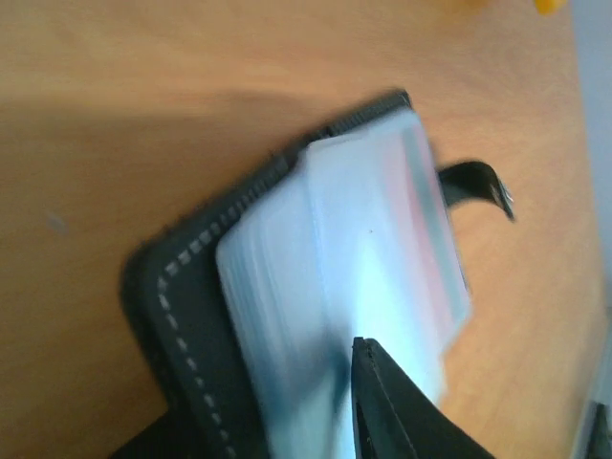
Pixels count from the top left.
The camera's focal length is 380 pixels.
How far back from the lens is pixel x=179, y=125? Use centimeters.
9.0 cm
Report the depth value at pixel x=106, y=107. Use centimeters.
7.9 cm
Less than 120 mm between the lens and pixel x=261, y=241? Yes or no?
yes
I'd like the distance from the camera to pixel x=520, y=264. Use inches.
10.2 in
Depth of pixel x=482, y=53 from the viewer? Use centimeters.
23.4 cm
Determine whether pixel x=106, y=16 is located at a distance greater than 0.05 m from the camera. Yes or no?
yes
